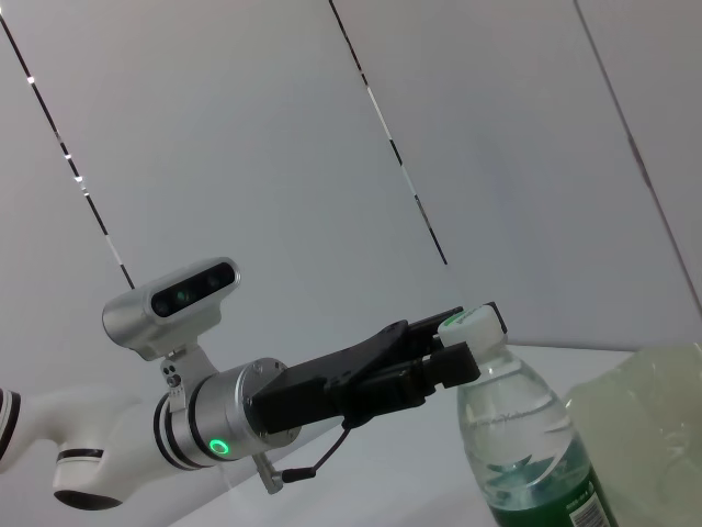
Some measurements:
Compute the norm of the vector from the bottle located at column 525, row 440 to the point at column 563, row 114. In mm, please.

Straight line: 401 mm.

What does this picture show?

A white and silver robot arm with a black gripper holds the cap of a clear bottle, next to a pale translucent object and in front of a plain light grey wall.

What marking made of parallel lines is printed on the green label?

A barcode

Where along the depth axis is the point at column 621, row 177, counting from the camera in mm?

618 mm, roughly.

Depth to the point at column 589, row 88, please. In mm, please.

Estimated at 607 mm.

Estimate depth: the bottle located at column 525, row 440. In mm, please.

Roughly 346 mm.

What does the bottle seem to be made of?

Clear plastic

